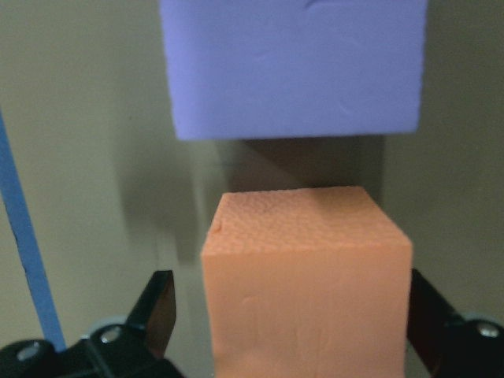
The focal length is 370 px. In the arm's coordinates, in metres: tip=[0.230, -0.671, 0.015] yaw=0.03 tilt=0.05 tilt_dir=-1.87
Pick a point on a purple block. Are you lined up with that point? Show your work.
Purple block: at (295, 68)
Where the gripper would land: (284, 277)
Gap right in the image: about 0.001 m
Gap up in the image: about 0.083 m
Image right, in the arm's axes = (cos(yaw), sin(yaw)) = (cos(0.03), sin(0.03)) = (1.000, 0.030)
Image up, in the arm's axes = (-sin(yaw), cos(yaw)) = (-0.030, 1.000)
Move = gap right * image right + gap up * image up = 0.001 * (1.000, 0.030) + 0.083 * (-0.030, 1.000) = (-0.001, 0.083) m
New position = tip + move = (0.230, -0.671) + (-0.001, 0.083) = (0.229, -0.588) m
Length of the move = sqrt((-0.001)^2 + 0.083^2) = 0.083 m
Lined up (within 0.02 m)? 0.083 >= 0.02, so no
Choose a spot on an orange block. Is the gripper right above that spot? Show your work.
Orange block: at (306, 268)
Where the gripper would land: (284, 277)
Gap right in the image: about 0.005 m
Gap up in the image: about 0.028 m
Image right, in the arm's axes = (cos(yaw), sin(yaw)) = (cos(0.03), sin(0.03)) = (1.000, 0.030)
Image up, in the arm's axes = (-sin(yaw), cos(yaw)) = (-0.030, 1.000)
Move = gap right * image right + gap up * image up = 0.005 * (1.000, 0.030) + 0.028 * (-0.030, 1.000) = (0.004, 0.028) m
New position = tip + move = (0.230, -0.671) + (0.004, 0.028) = (0.234, -0.643) m
Length of the move = sqrt(0.004^2 + 0.028^2) = 0.028 m
Lined up (within 0.02 m)? 0.028 >= 0.02, so no
